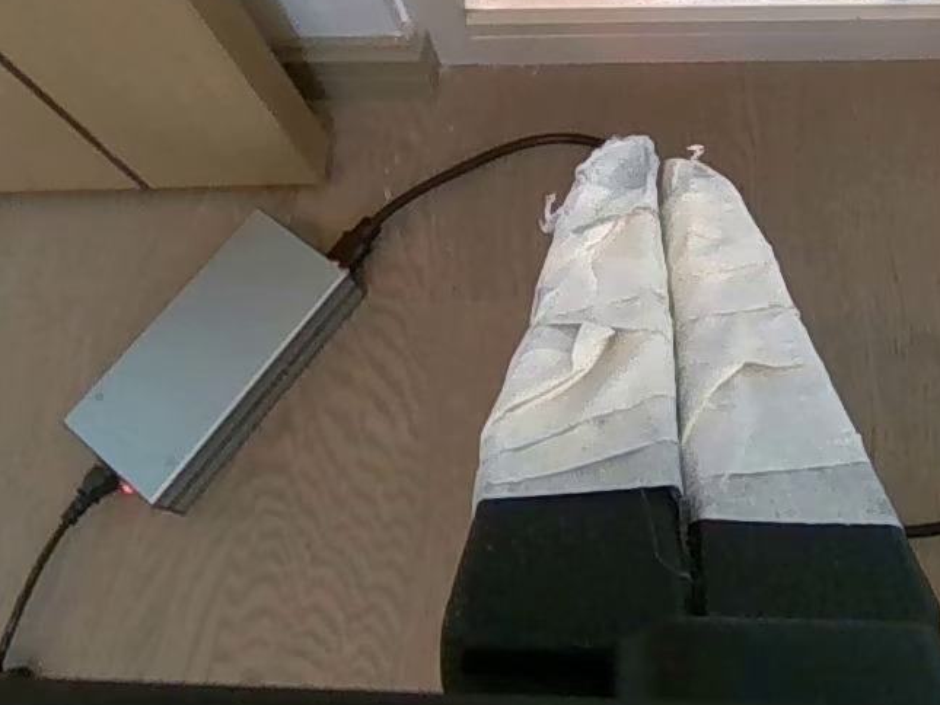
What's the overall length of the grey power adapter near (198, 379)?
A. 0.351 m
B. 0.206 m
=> B
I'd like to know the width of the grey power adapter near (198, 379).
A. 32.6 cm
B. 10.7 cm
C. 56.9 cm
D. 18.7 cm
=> B
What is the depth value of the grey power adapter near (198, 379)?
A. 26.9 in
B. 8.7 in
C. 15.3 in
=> A
